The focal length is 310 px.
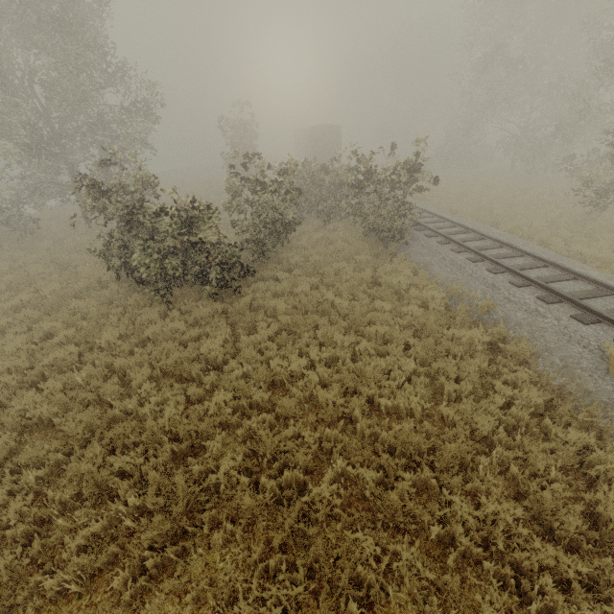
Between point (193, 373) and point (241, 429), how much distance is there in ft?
6.87

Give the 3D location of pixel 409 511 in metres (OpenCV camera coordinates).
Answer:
(1.42, 2.84, 4.26)

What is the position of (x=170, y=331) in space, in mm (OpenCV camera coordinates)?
(-3963, 709, 8898)

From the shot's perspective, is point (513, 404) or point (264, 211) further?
point (264, 211)

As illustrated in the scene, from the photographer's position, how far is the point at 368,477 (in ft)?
15.7

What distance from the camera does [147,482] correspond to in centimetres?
515

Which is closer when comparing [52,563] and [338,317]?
[52,563]

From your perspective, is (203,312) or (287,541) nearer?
(287,541)

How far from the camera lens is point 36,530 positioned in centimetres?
452

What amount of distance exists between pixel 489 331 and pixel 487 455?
335 cm

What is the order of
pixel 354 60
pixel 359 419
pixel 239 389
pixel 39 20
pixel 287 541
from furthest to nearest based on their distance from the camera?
pixel 354 60 → pixel 39 20 → pixel 239 389 → pixel 359 419 → pixel 287 541

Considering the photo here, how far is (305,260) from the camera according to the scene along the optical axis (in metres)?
12.8

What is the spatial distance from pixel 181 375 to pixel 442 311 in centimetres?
747

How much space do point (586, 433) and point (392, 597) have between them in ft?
13.0

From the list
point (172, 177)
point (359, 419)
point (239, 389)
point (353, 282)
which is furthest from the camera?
point (172, 177)

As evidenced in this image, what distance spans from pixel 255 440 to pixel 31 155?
61.4 ft

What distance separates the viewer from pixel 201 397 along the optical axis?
22.4ft

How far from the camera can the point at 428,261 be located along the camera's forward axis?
11.6m

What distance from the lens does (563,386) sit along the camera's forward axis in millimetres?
6121

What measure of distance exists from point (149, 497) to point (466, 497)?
478 cm

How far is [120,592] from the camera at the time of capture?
3.97 m

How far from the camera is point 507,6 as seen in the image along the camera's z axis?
25.3m
